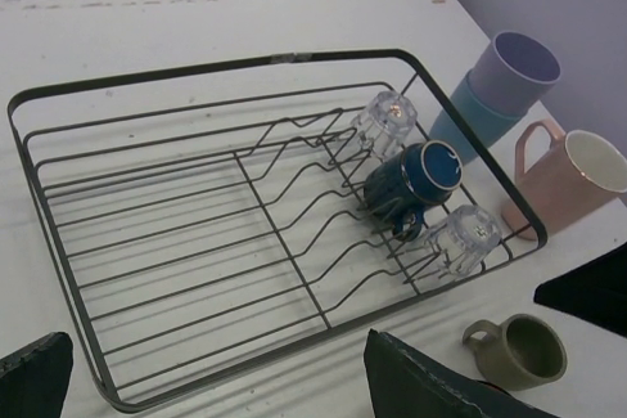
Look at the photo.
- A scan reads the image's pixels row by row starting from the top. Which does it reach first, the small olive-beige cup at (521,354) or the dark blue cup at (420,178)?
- the dark blue cup
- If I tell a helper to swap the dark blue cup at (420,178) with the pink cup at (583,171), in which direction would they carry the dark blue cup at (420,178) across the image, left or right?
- right
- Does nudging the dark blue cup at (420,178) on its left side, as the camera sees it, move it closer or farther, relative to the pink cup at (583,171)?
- closer
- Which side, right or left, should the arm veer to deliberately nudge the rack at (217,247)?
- left
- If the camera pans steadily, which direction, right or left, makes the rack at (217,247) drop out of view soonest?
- right
